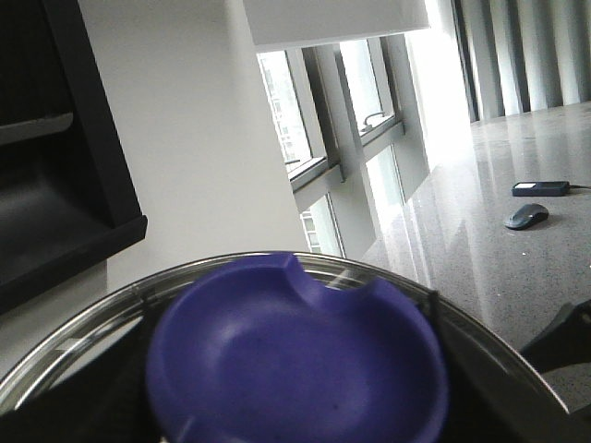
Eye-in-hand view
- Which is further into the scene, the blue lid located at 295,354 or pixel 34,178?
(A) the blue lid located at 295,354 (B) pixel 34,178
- (B) pixel 34,178
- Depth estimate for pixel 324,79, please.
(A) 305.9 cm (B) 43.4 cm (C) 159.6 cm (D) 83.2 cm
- (C) 159.6 cm
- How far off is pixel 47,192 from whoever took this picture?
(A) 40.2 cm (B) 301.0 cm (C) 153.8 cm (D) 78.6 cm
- (A) 40.2 cm
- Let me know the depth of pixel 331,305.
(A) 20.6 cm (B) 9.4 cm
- (B) 9.4 cm
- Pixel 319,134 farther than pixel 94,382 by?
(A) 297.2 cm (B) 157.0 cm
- (B) 157.0 cm
